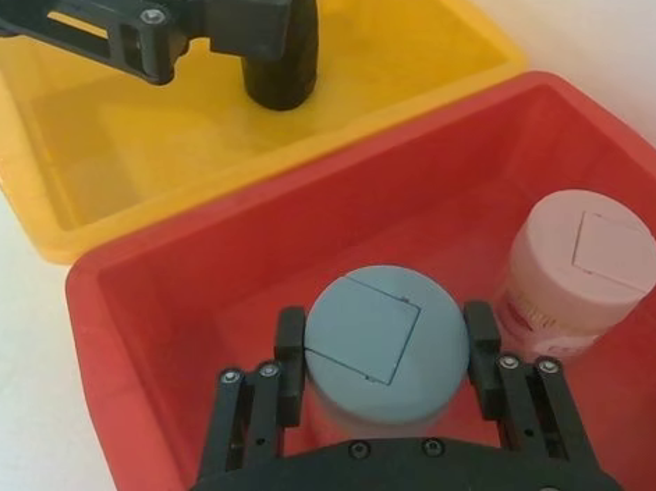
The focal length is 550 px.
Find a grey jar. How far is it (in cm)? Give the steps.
Position in the image: (385, 345)
Endpoints: (307, 359), (466, 344)
Span in pixels = sqrt((466 - 307)^2 + (359 - 344)^2) = 160 px
True span: about 4.8 cm
Distance = focal length * true span / span in pixels = 550 * 4.8 / 160 = 16.5 cm
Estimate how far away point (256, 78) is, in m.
0.322
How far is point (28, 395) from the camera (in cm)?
22.8
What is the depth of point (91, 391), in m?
0.165
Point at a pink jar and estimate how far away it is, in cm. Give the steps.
Position in the image: (581, 271)
Endpoints: (520, 230), (614, 324)
Span in pixels = sqrt((614 - 520)^2 + (324 - 230)^2) = 133 px
True span: about 4.7 cm
Distance = focal length * true span / span in pixels = 550 * 4.7 / 133 = 19.4 cm
